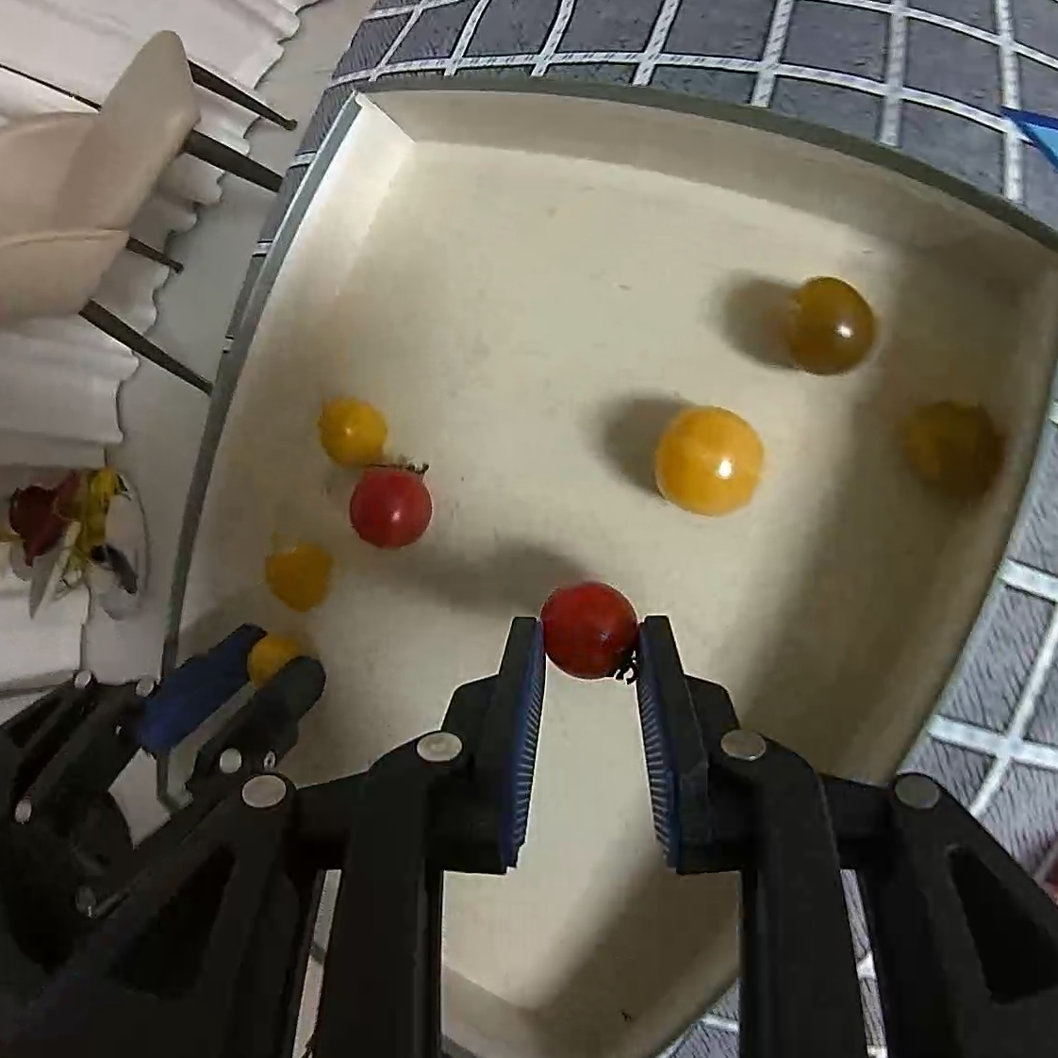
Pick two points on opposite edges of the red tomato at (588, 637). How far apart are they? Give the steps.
Actual size ≈ 2.1 cm
Edge pixels: (587, 680), (591, 582)
Size in the image = √((591 - 587)² + (680 - 582)²) = 98 px
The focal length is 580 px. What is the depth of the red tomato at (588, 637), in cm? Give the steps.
Depth = focal length · actual size / size in the image = 580 · 2.1 / 98 = 12.4 cm
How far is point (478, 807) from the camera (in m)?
0.068
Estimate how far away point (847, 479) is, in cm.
12.9
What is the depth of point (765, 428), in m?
0.135
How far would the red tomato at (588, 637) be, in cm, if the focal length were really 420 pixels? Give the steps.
Depth = focal length · actual size / size in the image = 420 · 2.1 / 98 = 9.0 cm
